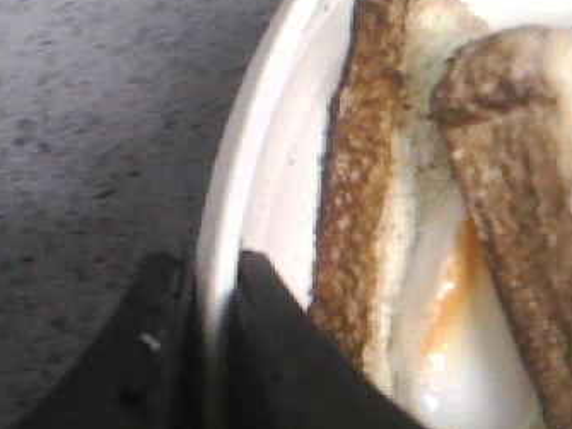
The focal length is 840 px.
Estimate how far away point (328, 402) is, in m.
0.081
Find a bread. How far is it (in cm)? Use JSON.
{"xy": [385, 168], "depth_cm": 16.1}
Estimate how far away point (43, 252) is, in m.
0.169
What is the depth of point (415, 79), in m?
0.165
